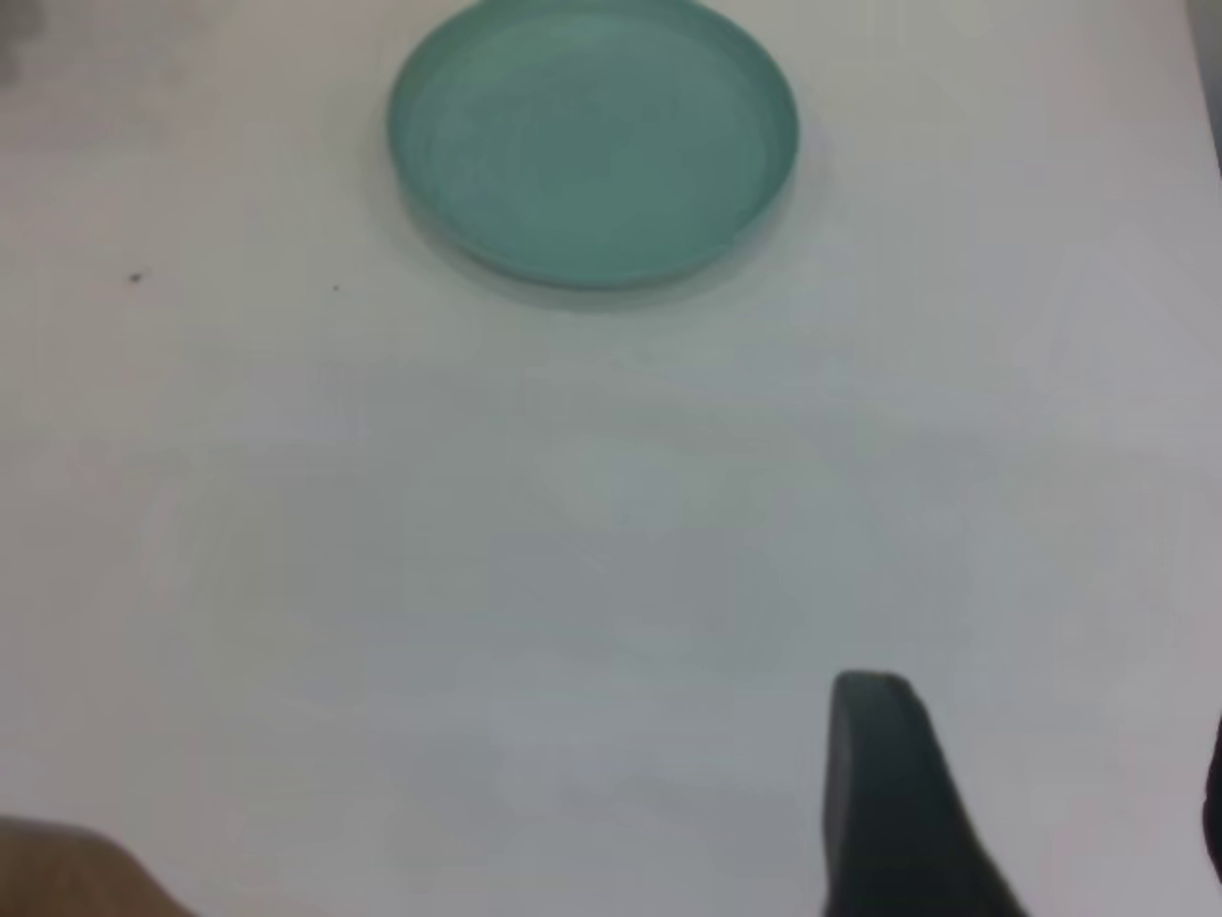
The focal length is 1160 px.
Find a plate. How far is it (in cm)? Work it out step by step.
Position in the image: (583, 142)
Opposite edges: (390, 144), (797, 144)
Size in pixels = 797 - 390 = 407 px
Actual size ≈ 19.9 cm
Distance from the camera = focal length · actual size / size in pixels = 1160 · 19.9 / 407 = 56.7 cm
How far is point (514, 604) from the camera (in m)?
0.46
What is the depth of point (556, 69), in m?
0.61
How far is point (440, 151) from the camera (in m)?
0.58
